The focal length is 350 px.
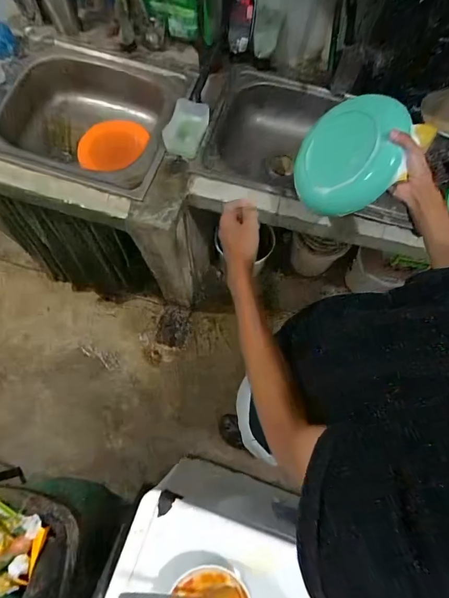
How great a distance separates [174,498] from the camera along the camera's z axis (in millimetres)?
615

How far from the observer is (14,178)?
34.29 inches

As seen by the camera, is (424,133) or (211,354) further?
(211,354)

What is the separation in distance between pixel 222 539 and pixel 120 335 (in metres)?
1.008

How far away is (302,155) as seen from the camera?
0.723 m

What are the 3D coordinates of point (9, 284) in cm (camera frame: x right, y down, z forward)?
(-95.5, -6.6, 156.0)

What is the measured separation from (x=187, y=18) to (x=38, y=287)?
121.4cm

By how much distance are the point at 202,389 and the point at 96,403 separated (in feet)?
1.420

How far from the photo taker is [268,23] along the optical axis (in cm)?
88.6

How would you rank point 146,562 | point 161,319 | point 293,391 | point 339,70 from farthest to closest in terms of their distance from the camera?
point 161,319 → point 339,70 → point 146,562 → point 293,391

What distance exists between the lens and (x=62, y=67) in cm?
101.2

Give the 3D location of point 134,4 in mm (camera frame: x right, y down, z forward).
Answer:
(-232, -759, 903)

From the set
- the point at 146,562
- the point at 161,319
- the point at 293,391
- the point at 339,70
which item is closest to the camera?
the point at 293,391

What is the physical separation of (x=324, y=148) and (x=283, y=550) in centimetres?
72.2

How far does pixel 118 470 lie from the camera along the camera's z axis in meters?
1.309

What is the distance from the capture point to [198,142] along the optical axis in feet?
2.861

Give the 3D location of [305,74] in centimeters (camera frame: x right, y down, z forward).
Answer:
(23.1, -64.3, 100.6)

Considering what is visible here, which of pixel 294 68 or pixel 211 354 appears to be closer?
pixel 294 68

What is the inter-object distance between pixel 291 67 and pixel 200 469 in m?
1.244

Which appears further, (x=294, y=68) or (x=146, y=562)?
(x=294, y=68)

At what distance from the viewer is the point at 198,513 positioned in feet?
1.989

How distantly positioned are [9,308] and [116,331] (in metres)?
0.524

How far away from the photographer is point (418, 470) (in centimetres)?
32.6
